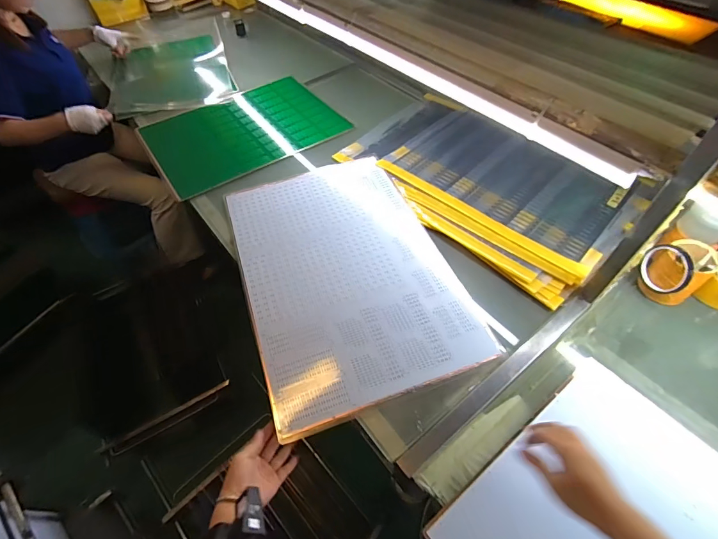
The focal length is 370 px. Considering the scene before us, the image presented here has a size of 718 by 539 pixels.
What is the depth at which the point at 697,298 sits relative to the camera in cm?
76.1

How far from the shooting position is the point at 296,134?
3.666ft

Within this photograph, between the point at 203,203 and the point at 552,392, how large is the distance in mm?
865

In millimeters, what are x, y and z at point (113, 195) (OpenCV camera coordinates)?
(-962, -289, 1440)

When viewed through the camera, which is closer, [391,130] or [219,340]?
[391,130]

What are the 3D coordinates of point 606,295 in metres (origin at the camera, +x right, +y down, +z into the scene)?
(0.483, 0.051, 0.747)

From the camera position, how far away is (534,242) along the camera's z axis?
808mm

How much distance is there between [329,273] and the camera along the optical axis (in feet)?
2.625

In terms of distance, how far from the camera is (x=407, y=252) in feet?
2.750

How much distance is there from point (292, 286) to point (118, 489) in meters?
0.815

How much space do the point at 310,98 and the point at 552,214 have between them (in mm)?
807

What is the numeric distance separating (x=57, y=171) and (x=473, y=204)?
4.783 ft

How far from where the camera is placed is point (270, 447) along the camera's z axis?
2.042ft

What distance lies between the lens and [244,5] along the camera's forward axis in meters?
1.729

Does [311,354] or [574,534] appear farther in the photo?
[311,354]

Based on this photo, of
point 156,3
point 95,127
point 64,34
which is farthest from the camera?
point 156,3

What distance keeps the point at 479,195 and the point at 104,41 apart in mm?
1474

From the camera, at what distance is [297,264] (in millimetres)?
818

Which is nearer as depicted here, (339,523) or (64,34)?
(339,523)

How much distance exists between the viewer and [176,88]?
1926mm

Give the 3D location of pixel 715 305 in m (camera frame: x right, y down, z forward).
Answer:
(0.695, 0.071, 0.753)

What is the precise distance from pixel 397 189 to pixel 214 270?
1.055 m

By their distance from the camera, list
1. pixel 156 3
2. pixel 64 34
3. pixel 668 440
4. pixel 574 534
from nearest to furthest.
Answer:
pixel 574 534 < pixel 668 440 < pixel 64 34 < pixel 156 3
